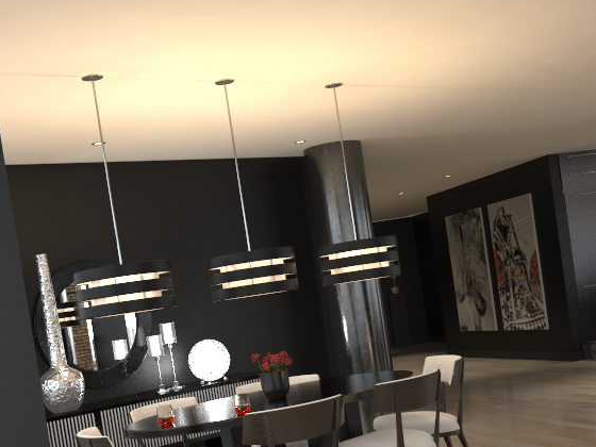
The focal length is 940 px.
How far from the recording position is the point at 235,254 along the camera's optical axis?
555cm

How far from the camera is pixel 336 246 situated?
6.15 m

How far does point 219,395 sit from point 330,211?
7.04 feet

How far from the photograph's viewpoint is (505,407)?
9.17m

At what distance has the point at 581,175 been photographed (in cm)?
1268

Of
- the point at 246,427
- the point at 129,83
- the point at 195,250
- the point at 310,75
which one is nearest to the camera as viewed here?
the point at 246,427

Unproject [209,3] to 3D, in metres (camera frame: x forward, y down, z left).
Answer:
(4.40, -0.98, 0.40)

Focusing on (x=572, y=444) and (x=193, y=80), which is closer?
(x=193, y=80)

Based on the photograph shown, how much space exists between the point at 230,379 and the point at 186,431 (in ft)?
9.44

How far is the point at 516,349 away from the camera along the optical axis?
45.1ft

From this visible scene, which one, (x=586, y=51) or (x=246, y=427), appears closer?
(x=246, y=427)

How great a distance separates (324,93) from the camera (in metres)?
6.68

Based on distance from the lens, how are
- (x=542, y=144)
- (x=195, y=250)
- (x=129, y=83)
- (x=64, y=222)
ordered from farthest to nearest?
(x=542, y=144), (x=195, y=250), (x=64, y=222), (x=129, y=83)

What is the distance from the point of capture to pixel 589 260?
12.6m

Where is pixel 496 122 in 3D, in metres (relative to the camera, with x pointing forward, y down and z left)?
(9.23, -0.94, -1.89)

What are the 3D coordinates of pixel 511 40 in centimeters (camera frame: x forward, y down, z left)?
(603, -111, -131)

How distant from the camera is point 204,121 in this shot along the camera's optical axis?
702 centimetres

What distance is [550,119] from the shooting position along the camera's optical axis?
9.57m

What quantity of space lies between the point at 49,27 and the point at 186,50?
90cm

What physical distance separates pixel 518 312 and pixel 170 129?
26.0 feet

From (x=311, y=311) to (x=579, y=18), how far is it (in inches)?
168

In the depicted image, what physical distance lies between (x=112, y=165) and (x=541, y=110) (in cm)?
393

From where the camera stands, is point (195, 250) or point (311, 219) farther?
point (311, 219)
